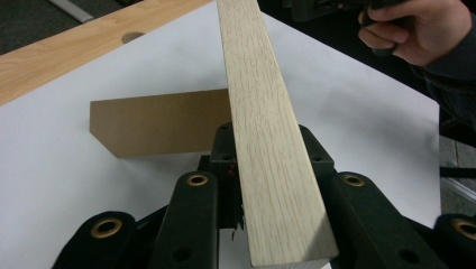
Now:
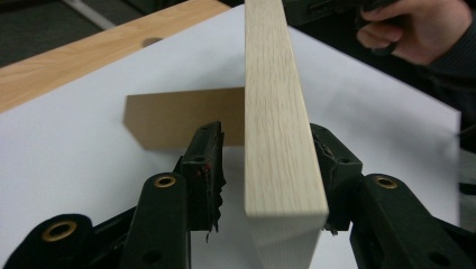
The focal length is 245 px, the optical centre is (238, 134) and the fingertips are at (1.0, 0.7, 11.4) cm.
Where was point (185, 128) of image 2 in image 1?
[160, 134]
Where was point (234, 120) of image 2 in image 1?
[212, 124]
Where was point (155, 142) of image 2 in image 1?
[128, 150]
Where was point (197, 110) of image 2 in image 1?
[172, 115]
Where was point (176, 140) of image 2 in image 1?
[152, 147]
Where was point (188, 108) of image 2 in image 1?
[162, 113]
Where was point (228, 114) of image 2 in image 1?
[207, 119]
